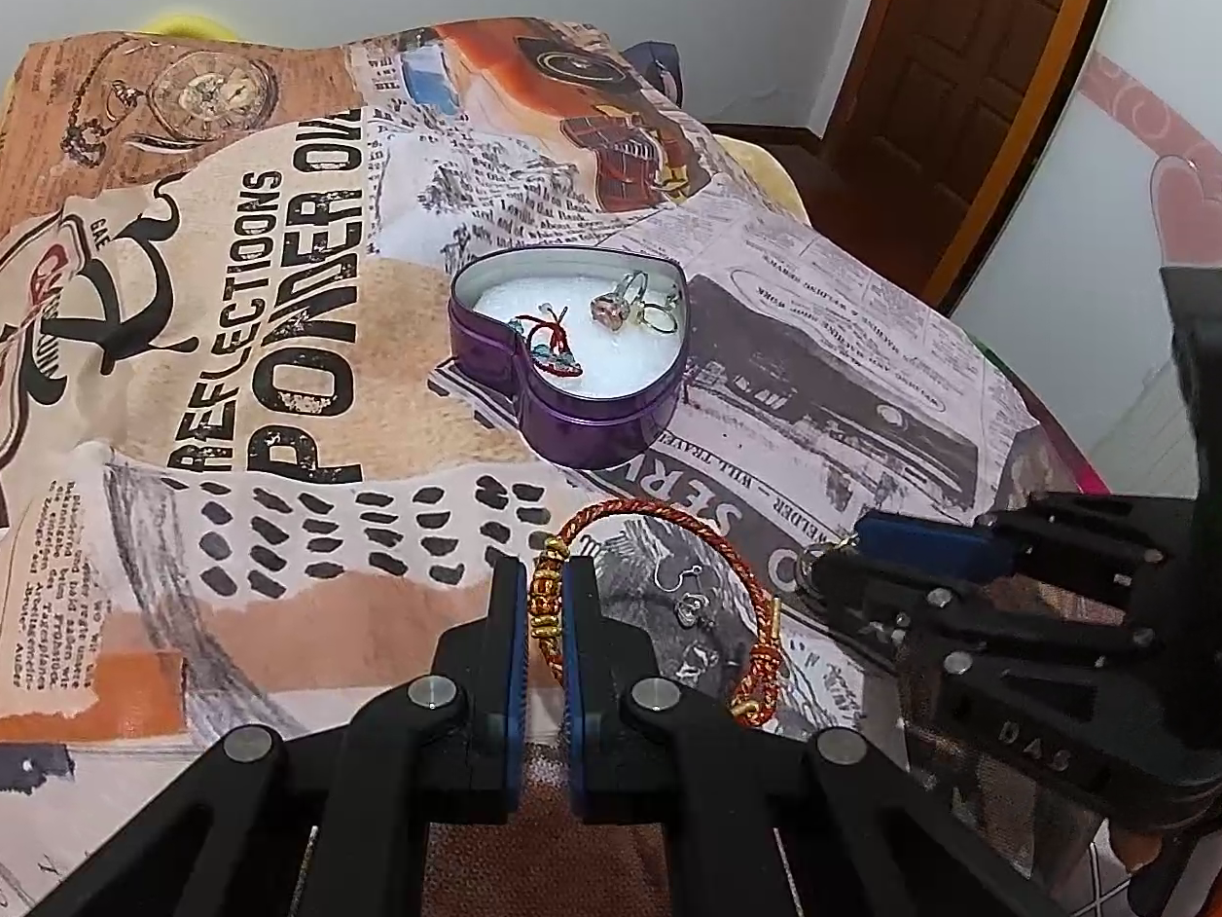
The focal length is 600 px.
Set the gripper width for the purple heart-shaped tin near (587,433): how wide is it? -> 9.3 cm.
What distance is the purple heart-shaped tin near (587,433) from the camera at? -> 20.9 cm.
